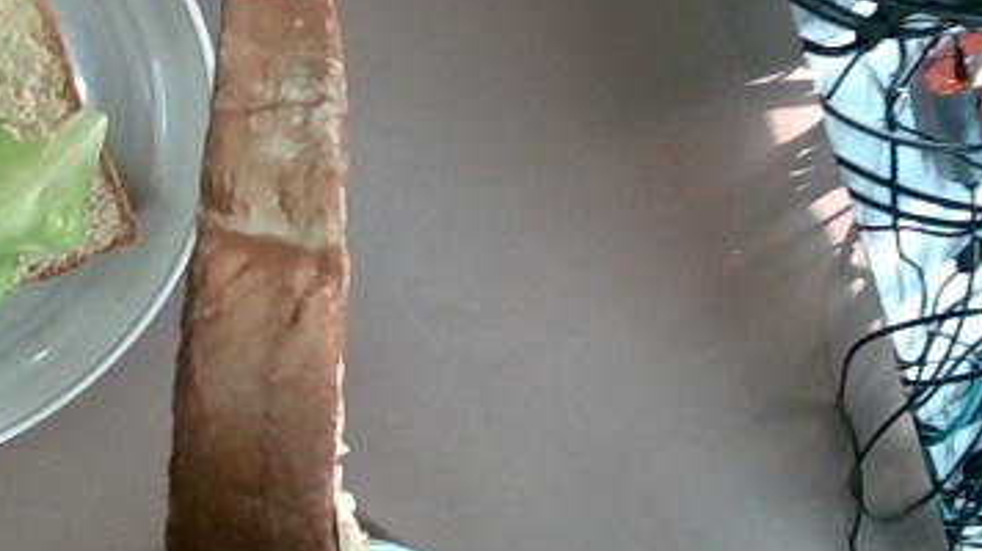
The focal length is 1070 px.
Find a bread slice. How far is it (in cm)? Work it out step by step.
Pixel: (260, 351)
Edge pixels: (188, 288), (345, 294)
Apparent size = sqrt((345 - 188)**2 + (294 - 288)**2) = 157 px
True size ~ 1.7 cm
Depth = focal length * true size / apparent size = 1070 * 1.7 / 157 = 11.6 cm
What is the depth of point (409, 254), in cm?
46.9
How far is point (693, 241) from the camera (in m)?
0.598
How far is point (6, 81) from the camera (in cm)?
30.6
